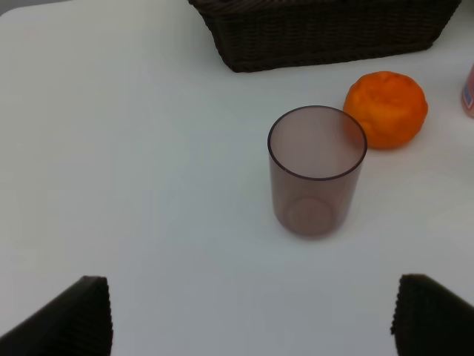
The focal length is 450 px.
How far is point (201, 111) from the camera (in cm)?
48.8
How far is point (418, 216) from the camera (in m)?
0.40
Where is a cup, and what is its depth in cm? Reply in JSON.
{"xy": [318, 170], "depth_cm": 39.3}
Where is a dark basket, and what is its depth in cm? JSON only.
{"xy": [326, 33], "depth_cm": 47.8}
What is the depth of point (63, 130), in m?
0.48
